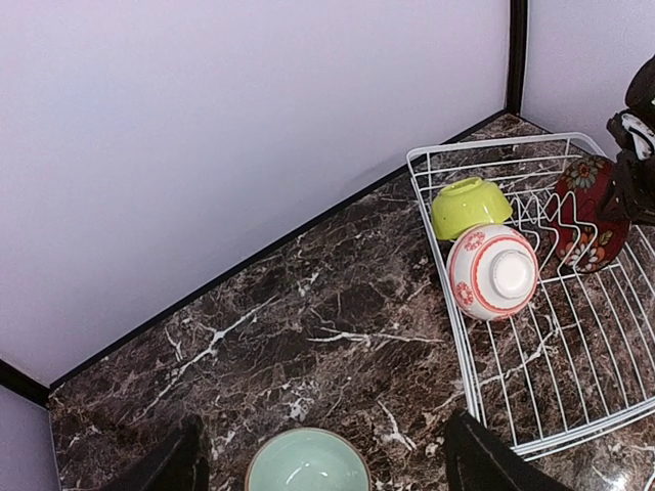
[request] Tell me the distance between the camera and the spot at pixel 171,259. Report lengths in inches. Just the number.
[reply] 19.9
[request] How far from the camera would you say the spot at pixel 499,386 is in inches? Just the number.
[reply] 13.5
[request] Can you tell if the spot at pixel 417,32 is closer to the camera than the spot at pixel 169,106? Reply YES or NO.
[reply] NO
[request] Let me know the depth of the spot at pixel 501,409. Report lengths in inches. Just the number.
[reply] 12.8
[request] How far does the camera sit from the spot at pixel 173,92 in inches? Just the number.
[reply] 14.7
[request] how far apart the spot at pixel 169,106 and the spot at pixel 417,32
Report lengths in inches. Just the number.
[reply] 16.1
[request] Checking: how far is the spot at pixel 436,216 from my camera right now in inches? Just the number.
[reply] 16.5
